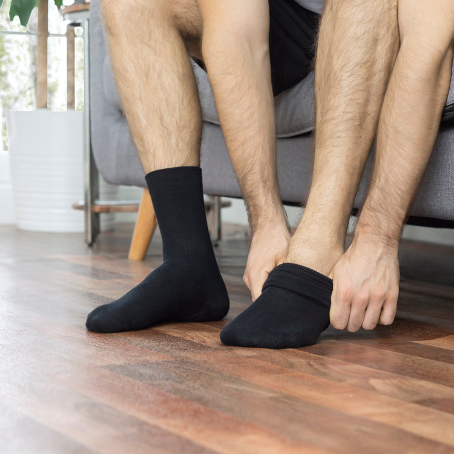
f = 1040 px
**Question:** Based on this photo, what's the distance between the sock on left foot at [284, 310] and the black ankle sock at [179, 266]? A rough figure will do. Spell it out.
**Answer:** Twenty-one centimetres.

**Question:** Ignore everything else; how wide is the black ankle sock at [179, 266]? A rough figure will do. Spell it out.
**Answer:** Nine centimetres.

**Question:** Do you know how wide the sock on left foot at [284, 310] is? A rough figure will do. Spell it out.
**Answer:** Eleven centimetres.

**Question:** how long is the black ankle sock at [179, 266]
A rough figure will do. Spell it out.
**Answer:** Twenty-five centimetres.

